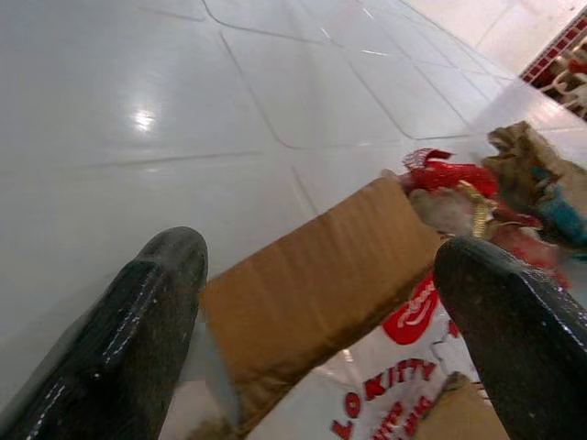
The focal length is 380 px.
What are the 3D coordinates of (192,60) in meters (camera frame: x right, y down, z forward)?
(-0.050, -0.078, 0.182)

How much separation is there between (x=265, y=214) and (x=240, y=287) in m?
0.043

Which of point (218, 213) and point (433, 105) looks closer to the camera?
point (218, 213)

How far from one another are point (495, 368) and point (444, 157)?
0.375ft

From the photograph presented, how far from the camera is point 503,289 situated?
73mm

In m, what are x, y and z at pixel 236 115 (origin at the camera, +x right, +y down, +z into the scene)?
(-0.026, -0.047, 0.169)

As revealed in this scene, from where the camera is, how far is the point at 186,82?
167 millimetres

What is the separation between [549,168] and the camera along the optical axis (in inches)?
8.37

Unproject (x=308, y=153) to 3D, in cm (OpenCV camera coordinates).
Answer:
(0.7, -3.1, 17.7)

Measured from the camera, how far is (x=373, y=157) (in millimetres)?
204

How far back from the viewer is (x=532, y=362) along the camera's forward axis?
65 millimetres

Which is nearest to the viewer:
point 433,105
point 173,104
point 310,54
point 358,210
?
point 358,210

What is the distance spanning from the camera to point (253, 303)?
100 mm

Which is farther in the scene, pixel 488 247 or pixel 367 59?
pixel 367 59

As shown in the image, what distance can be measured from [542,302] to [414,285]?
5.6 cm

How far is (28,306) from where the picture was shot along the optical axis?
0.082m

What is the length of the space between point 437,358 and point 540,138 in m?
0.169

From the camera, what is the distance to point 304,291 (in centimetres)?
10.7

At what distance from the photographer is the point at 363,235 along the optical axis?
4.72 inches

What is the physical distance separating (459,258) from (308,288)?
0.041 meters

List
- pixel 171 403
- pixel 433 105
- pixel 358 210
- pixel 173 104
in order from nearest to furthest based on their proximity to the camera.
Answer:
pixel 171 403, pixel 358 210, pixel 173 104, pixel 433 105

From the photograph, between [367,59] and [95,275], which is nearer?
[95,275]

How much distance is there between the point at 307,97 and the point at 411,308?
136 mm
